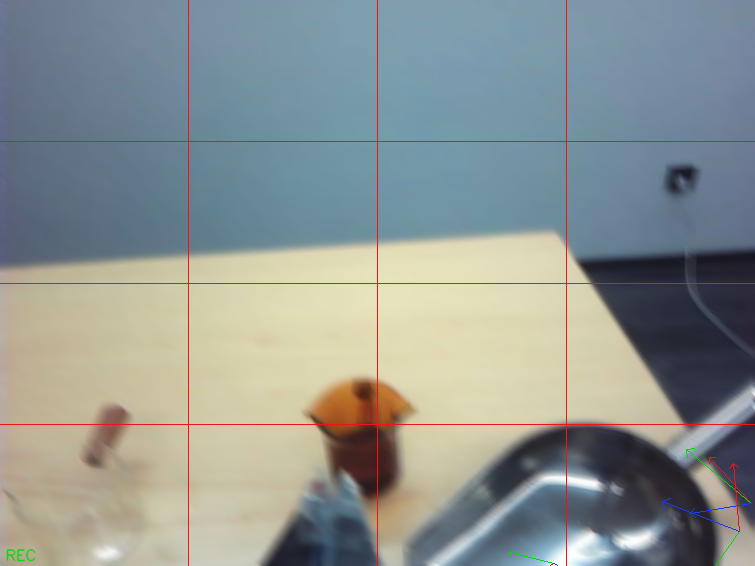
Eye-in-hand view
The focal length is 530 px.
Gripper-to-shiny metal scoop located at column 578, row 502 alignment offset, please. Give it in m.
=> 0.124 metres to the right; 0.204 metres down
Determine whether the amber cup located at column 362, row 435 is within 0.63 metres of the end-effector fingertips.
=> yes
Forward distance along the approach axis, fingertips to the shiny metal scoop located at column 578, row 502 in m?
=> 0.149 metres
